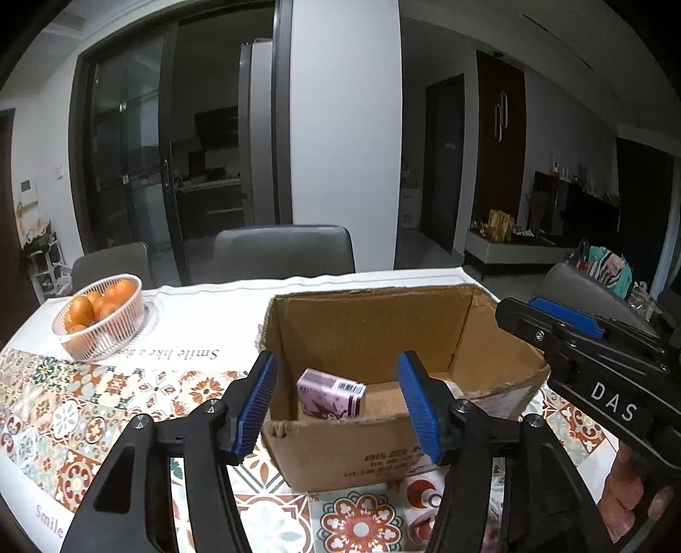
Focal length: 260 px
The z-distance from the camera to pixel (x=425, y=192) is 3235mm.
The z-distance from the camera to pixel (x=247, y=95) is 1161mm.
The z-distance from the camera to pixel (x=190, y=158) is 2828mm.
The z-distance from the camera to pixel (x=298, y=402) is 296mm.
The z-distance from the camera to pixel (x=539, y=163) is 1998mm.
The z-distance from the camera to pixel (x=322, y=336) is 281mm.
